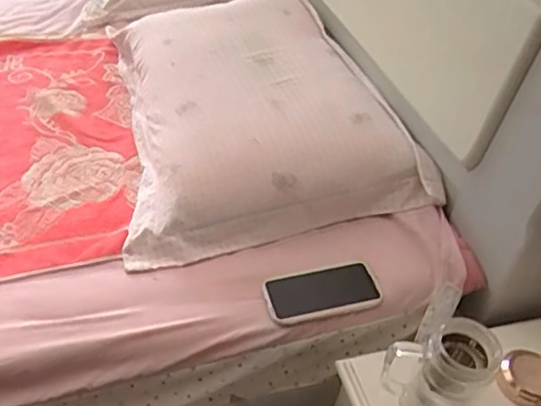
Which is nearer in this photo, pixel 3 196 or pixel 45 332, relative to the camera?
pixel 45 332

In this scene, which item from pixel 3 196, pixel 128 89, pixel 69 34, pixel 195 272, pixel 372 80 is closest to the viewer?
pixel 195 272

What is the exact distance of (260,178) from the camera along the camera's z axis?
87.7 centimetres

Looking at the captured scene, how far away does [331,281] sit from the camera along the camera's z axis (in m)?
0.827

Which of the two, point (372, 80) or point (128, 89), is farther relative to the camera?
point (128, 89)

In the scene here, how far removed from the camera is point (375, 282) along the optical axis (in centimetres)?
82.1

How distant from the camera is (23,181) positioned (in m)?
0.982

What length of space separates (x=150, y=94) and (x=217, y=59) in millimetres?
141

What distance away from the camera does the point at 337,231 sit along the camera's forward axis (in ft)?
2.931

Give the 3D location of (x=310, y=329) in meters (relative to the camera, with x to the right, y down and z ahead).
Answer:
(0.054, 0.170, 0.779)

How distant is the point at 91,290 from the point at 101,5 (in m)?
0.904

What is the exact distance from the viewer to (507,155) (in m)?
0.793

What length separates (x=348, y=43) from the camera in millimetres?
1111

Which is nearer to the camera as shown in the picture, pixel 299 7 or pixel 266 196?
pixel 266 196

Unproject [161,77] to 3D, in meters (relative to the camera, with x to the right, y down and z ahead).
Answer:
(-0.205, -0.236, 1.087)

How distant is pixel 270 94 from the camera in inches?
39.13

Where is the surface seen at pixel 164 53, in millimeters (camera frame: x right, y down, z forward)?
(-202, -283, 1098)

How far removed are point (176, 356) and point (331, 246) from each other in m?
0.281

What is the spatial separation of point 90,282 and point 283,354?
291 mm

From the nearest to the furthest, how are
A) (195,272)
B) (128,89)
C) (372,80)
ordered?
(195,272), (372,80), (128,89)

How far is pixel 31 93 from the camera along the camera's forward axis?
116.5 centimetres

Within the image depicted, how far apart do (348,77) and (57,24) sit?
2.519 feet

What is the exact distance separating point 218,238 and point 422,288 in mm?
300
